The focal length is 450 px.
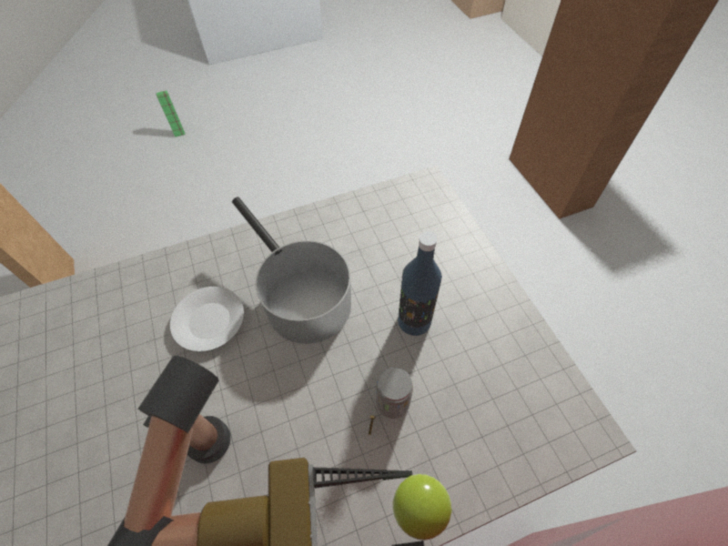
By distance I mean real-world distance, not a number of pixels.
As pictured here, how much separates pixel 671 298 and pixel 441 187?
145.8 cm

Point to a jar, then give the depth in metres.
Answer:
(394, 392), 0.812 metres

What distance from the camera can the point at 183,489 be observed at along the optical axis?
0.831 metres

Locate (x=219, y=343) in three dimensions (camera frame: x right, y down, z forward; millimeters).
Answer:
(-311, 152, 972)

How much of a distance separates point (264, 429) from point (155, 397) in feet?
1.390

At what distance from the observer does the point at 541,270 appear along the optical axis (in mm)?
2127

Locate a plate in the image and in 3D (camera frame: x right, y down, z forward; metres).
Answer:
[207,318], at (-0.356, 0.104, 1.022)

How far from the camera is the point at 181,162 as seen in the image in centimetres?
257.7

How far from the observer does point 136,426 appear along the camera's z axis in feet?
2.939

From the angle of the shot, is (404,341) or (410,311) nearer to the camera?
(410,311)

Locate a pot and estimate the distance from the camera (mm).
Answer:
(301,286), 1066 mm

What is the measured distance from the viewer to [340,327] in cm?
99.7

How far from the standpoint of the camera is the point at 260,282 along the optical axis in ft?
3.191

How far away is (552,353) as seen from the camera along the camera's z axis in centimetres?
96.6

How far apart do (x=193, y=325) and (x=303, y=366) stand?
0.273m

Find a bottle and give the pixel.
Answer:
[419, 288]

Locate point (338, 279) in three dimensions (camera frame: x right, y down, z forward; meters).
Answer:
(-0.060, 0.016, 1.073)

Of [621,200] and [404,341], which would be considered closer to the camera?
[404,341]

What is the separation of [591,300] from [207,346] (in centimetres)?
173.2

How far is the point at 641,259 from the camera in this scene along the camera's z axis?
7.061ft

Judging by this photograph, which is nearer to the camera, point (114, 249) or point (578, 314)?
point (578, 314)
